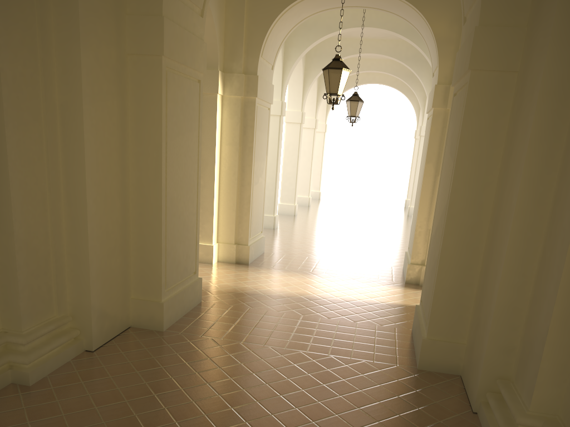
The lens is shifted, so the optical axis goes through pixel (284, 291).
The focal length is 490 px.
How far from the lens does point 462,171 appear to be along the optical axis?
5.60 m

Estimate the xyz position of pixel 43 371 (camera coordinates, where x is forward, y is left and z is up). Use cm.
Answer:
(534, 264, -88)

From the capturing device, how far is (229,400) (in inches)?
203

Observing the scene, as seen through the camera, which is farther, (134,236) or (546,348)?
(134,236)

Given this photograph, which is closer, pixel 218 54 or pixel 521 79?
pixel 521 79

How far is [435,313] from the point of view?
240 inches

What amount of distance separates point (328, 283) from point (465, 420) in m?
5.24

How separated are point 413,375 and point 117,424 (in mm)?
3534

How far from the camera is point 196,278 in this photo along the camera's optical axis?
316 inches

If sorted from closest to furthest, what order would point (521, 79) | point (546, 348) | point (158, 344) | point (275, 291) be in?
point (546, 348) → point (521, 79) → point (158, 344) → point (275, 291)

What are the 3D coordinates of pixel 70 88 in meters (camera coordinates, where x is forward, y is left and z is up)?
(5.23, 2.30, 2.18)

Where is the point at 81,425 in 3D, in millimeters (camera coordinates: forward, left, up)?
(4535, 1893, -1247)

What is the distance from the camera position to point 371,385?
5743mm

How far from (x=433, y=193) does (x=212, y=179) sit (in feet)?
15.2

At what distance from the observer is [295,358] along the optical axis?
249 inches

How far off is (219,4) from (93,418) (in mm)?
8294

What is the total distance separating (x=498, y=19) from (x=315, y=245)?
9038mm

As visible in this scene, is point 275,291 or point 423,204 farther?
point 423,204

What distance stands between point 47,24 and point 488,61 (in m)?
4.63

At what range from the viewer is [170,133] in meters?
6.42

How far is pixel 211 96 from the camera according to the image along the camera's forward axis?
32.7 ft

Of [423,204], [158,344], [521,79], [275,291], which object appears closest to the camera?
[521,79]

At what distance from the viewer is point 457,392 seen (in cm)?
574
